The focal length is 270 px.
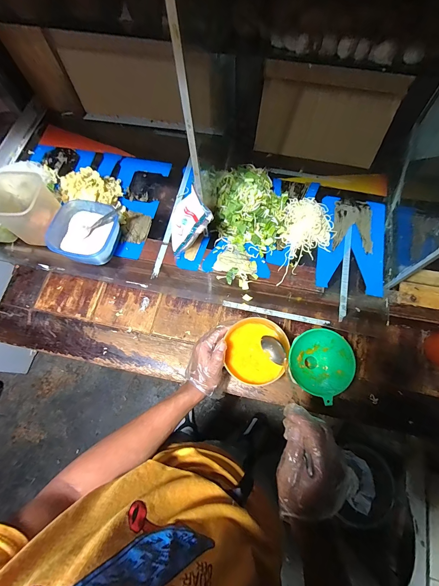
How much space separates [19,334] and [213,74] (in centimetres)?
72.2

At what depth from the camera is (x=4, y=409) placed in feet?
4.618

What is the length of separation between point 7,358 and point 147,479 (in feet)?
4.354

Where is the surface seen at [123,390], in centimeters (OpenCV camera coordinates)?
(-52.0, 53.1, 145.4)

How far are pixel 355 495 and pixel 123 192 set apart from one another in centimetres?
138.9

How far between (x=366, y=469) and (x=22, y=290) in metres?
1.462

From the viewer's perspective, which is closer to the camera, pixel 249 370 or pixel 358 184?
pixel 249 370

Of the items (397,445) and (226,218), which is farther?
(397,445)

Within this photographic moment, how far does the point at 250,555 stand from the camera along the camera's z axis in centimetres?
32.7

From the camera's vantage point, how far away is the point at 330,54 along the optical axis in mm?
339

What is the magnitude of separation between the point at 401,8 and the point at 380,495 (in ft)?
4.607

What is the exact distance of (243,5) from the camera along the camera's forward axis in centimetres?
41.6

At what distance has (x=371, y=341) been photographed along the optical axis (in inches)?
24.04

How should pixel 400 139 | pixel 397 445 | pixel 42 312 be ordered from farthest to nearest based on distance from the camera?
pixel 397 445 > pixel 42 312 > pixel 400 139

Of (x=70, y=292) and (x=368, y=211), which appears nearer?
(x=368, y=211)

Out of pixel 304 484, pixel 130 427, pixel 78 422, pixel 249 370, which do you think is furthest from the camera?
pixel 78 422

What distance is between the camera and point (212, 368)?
0.495 m

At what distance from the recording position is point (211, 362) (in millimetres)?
496

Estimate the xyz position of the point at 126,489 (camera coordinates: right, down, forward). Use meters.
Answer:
(-0.115, 0.246, 0.332)

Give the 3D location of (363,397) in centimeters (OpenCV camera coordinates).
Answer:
(30.9, 22.6, 57.5)

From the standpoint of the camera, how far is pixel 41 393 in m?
1.443

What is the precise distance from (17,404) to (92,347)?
118.7 centimetres

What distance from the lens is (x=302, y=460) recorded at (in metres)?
0.325
